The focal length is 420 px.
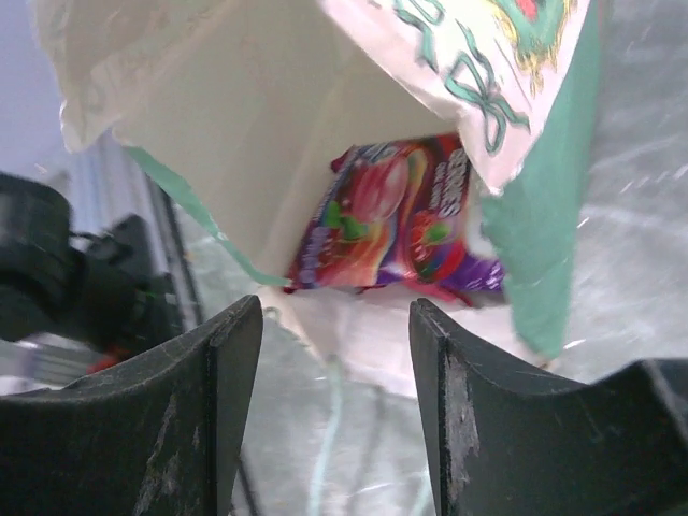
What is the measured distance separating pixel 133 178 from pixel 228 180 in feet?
0.90

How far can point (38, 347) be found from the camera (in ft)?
1.21

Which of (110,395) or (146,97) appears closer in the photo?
(110,395)

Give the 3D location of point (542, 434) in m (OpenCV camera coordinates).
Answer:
(0.023, 0.021, 0.050)

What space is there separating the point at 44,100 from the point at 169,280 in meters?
0.30

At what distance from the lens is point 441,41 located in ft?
0.31

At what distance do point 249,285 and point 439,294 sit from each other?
14.9cm

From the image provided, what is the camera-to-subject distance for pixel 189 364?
8.6 centimetres

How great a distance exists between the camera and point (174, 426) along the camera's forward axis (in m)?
0.08

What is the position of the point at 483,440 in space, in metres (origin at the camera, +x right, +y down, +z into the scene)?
(0.021, 0.030, 0.068)

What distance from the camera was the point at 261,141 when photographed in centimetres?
24.8

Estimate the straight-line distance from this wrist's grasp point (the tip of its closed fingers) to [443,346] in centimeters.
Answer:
5.8

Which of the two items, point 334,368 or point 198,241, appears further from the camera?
point 198,241

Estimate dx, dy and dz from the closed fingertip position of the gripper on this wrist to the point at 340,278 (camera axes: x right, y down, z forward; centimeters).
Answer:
(-0.4, -0.3, 9.8)

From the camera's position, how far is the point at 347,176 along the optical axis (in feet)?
0.92

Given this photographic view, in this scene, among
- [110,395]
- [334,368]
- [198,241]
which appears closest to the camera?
[110,395]

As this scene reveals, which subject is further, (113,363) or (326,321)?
(113,363)

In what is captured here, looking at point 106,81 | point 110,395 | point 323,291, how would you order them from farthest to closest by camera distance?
point 323,291 > point 106,81 > point 110,395

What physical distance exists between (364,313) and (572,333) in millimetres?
125

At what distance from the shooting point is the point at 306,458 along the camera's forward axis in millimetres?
256

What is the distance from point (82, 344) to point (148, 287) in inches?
2.61

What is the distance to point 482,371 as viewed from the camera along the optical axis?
0.08m

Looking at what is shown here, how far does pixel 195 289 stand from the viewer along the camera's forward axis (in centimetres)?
34.7

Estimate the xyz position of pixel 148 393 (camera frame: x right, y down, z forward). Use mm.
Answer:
(-33, 22, 67)

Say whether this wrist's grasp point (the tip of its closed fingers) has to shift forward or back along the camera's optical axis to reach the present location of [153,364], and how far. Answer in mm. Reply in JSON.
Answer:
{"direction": "back", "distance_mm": 64}

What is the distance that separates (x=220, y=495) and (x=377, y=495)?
0.520 feet

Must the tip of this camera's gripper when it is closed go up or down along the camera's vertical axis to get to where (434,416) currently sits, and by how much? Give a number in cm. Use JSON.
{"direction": "down", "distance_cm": 2.4}
